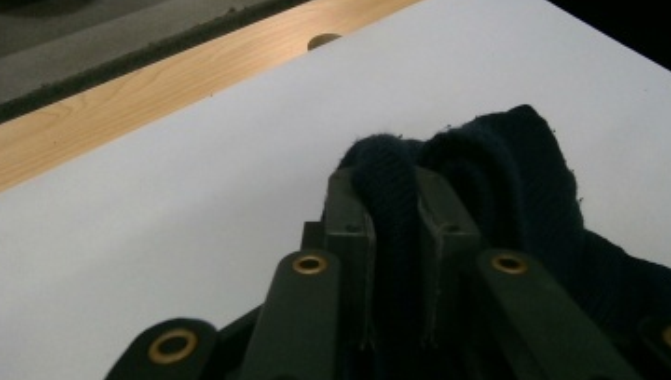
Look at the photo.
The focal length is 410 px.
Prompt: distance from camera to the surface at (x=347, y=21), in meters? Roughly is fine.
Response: About 0.46 meters from the camera.

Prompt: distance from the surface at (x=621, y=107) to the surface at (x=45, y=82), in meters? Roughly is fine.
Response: Estimated: 1.44 meters.

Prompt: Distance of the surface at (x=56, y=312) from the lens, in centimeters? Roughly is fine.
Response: Around 25 centimeters.

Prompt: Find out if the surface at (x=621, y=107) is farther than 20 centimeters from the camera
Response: yes

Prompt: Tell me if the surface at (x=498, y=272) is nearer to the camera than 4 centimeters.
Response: no

